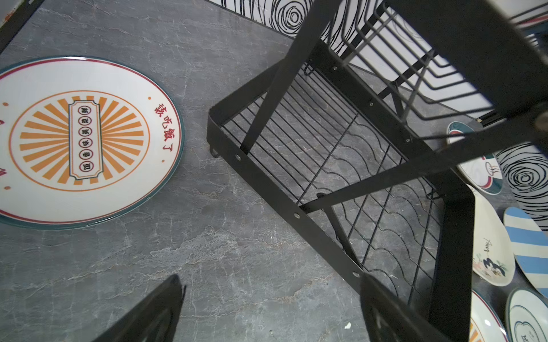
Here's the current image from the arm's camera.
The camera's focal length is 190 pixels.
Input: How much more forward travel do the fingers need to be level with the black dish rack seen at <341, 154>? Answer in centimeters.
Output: The black dish rack seen at <341, 154> is 25.3 cm ahead.
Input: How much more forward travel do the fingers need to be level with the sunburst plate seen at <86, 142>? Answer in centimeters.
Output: The sunburst plate seen at <86, 142> is 15.9 cm ahead.
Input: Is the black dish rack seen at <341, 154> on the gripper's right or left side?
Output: Right, that's it.
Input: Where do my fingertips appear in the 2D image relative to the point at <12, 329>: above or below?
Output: The fingertips appear above the point at <12, 329> in the 2D image.
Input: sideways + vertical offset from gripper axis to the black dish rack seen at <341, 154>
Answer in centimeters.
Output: To line the gripper up with the black dish rack seen at <341, 154> in its own frame, it should move 12.6 cm right and 3.6 cm down.
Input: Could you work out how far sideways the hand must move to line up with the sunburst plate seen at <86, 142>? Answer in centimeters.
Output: 21.6 cm left, more or less.
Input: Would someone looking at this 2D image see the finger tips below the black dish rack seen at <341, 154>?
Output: Yes.
